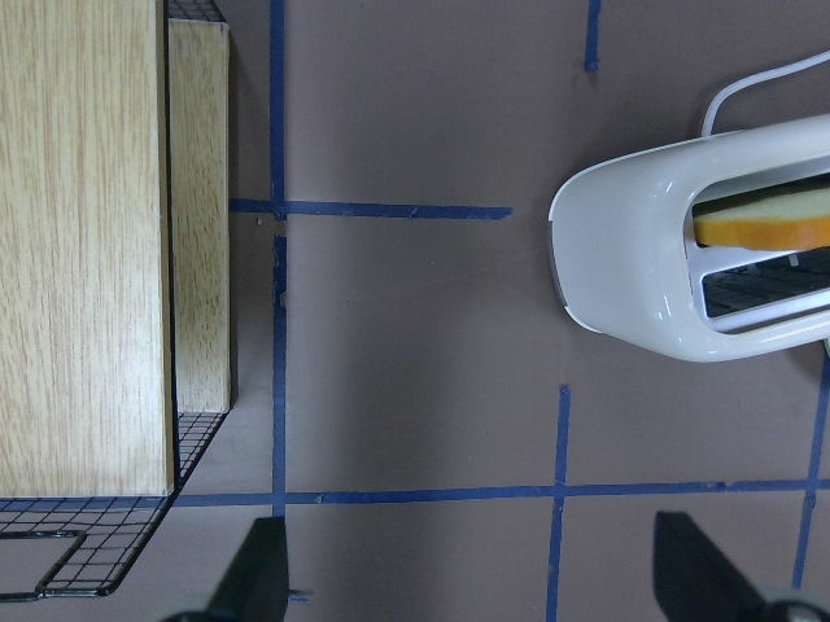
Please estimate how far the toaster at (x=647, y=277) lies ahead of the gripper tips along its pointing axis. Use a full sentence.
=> In the pointing direction, the distance still to close between the jaws and the toaster at (x=647, y=277) is 189mm.
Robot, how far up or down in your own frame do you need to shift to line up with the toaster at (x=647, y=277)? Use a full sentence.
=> For the arm to point straight at the toaster at (x=647, y=277), its up/down shift in the gripper's own frame is 57mm up.
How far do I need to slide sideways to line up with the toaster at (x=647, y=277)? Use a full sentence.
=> With respect to the gripper tips, the lateral displacement of the toaster at (x=647, y=277) is 116mm right.
